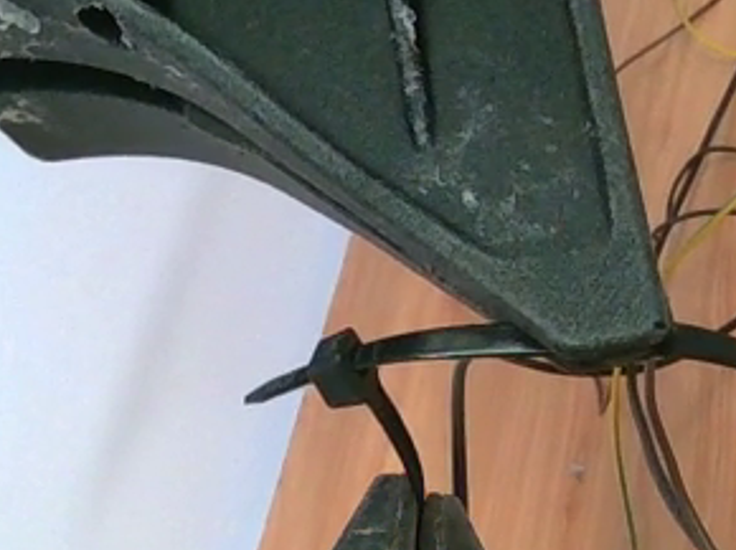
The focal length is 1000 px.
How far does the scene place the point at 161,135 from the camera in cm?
16.4

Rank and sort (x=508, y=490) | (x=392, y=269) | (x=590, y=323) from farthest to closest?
(x=392, y=269)
(x=508, y=490)
(x=590, y=323)

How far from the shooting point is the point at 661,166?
35.1 centimetres

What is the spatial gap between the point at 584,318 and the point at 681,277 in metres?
0.219

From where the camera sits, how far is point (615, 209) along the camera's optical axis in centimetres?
11.2

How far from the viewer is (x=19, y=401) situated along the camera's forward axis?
1.683ft

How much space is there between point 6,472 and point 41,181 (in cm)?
15.7

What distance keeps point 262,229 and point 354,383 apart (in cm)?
48.2

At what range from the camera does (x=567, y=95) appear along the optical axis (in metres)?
0.119

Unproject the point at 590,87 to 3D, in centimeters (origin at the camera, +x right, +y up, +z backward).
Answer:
(2.6, 2.2, -11.7)

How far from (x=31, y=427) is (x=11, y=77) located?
38.4 cm

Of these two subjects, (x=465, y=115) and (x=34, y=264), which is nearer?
(x=465, y=115)

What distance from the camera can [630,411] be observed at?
0.307 meters

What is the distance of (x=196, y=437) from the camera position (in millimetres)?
550

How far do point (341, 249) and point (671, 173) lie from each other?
303 mm

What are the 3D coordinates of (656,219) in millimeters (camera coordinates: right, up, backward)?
(99, 19, -341)

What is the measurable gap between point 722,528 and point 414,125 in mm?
179

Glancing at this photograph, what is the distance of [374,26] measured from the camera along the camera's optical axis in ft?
0.429

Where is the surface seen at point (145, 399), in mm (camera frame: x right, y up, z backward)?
(-121, -68, -543)

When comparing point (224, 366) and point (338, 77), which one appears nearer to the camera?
point (338, 77)

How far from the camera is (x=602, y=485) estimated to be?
0.998 feet

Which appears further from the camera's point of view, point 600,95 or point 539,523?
point 539,523

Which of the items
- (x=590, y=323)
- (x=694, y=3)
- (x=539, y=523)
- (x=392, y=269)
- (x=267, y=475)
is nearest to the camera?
(x=590, y=323)
